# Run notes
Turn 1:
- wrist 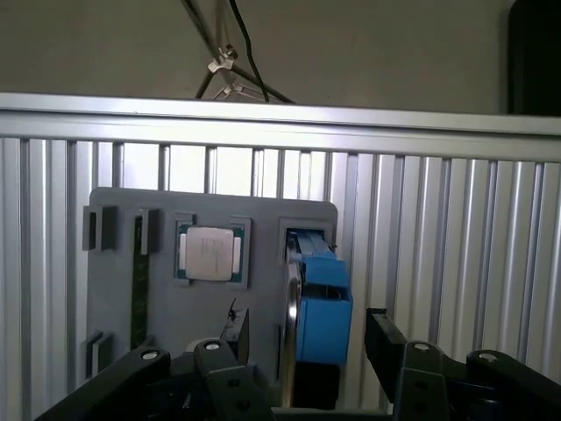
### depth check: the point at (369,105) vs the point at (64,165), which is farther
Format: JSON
{"answer": "point at (369,105)"}

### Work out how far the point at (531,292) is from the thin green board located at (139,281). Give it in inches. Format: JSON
{"answer_in": 13.3}

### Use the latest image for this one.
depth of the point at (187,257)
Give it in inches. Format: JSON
{"answer_in": 11.0}

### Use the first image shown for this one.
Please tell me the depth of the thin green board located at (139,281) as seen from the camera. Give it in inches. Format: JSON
{"answer_in": 10.9}

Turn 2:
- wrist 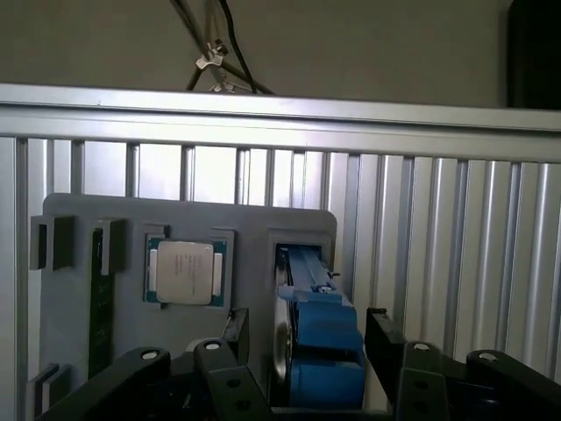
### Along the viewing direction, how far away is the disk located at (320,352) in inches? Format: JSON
{"answer_in": 4.4}

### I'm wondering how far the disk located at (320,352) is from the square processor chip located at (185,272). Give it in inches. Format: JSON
{"answer_in": 5.7}

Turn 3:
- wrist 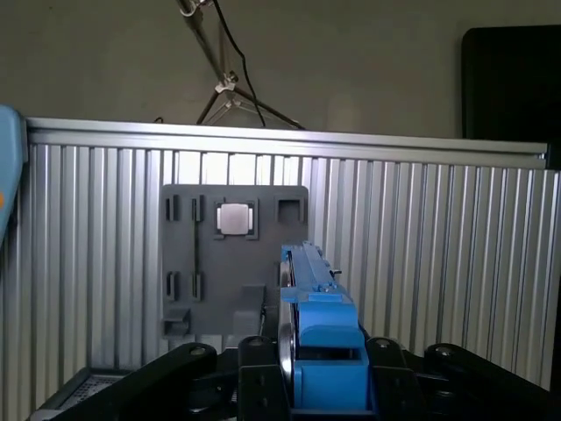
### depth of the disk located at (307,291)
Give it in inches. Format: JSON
{"answer_in": 5.1}

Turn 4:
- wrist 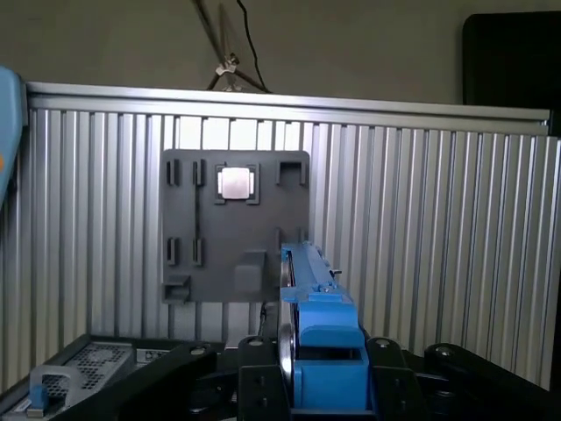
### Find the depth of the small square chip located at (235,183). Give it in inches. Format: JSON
{"answer_in": 18.9}

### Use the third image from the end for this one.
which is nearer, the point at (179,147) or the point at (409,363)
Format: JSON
{"answer": "point at (409,363)"}

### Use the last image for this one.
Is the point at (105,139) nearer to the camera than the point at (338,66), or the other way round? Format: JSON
{"answer": "point at (105,139)"}

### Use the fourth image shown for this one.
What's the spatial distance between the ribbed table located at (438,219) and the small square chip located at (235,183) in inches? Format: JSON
{"answer_in": 11.8}

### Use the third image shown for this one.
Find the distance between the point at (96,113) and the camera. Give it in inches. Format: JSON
{"answer_in": 51.1}

